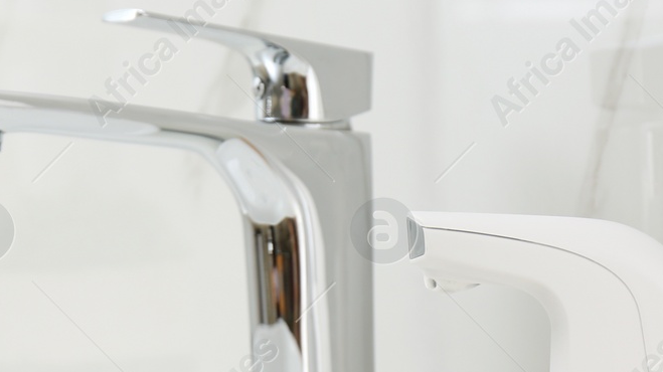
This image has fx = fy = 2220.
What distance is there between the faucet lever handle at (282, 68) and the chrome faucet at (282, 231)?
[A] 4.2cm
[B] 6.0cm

B

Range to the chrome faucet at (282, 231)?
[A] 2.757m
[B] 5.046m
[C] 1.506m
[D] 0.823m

D

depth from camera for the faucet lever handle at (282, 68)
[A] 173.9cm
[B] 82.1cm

B

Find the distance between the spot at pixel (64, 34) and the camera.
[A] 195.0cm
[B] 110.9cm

B

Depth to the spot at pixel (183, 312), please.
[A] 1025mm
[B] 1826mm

A

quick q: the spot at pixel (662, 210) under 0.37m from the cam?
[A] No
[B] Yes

A

